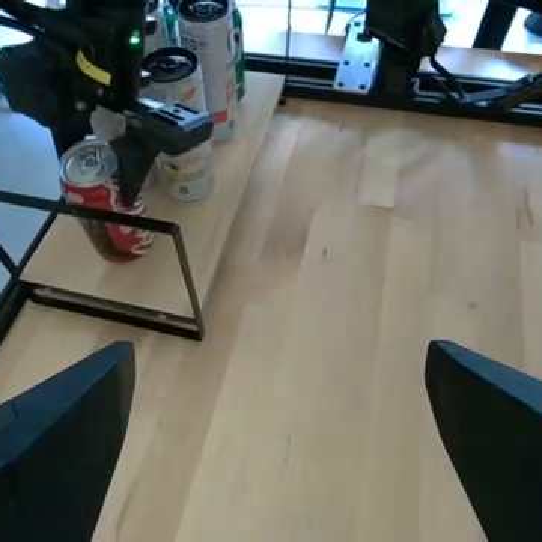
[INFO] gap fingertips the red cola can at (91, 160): 36 centimetres.
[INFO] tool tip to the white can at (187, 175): 43 centimetres.
